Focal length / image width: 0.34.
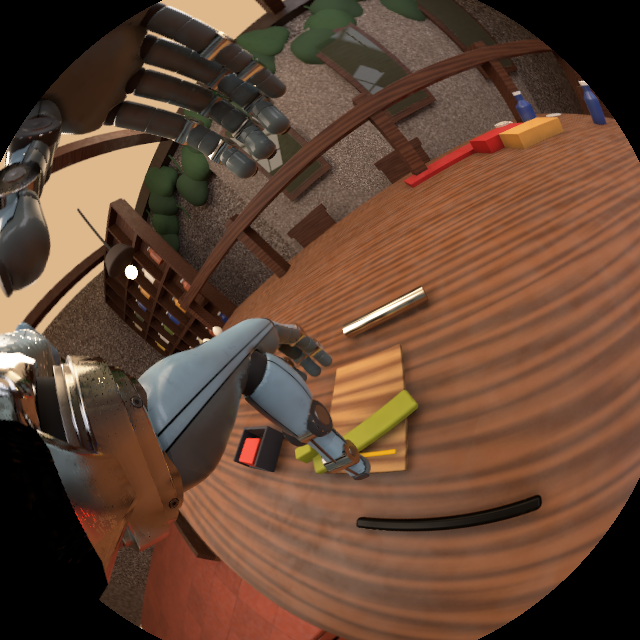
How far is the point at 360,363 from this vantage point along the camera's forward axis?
0.329 metres

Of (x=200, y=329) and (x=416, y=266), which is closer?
(x=416, y=266)

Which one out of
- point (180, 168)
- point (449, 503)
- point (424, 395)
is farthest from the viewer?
point (180, 168)

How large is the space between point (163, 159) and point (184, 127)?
3.210 m

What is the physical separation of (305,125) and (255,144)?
7.397 ft

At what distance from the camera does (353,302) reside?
487mm

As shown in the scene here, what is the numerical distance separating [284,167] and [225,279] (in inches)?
104.13

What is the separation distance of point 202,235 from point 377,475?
334.7cm

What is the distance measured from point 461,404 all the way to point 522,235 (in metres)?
0.300

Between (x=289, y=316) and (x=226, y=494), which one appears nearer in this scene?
(x=226, y=494)

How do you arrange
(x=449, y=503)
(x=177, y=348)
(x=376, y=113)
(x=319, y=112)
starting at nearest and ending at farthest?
1. (x=449, y=503)
2. (x=376, y=113)
3. (x=319, y=112)
4. (x=177, y=348)

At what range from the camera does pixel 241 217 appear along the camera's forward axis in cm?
107.7

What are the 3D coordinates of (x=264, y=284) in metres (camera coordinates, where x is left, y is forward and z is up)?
(0.447, 1.676, 0.286)

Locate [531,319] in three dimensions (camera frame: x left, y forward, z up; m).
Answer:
(-0.245, 0.163, 0.001)

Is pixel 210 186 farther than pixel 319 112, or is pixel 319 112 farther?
pixel 210 186

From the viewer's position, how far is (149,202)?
207.4cm

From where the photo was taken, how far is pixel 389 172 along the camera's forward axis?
1.491 m

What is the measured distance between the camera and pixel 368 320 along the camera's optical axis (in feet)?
1.185

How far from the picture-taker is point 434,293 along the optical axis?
0.317 m

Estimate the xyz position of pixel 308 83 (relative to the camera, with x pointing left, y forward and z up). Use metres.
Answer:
(0.109, 1.139, 2.240)

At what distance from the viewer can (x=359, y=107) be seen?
0.605m

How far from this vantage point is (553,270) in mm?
157

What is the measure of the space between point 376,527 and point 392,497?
37 mm
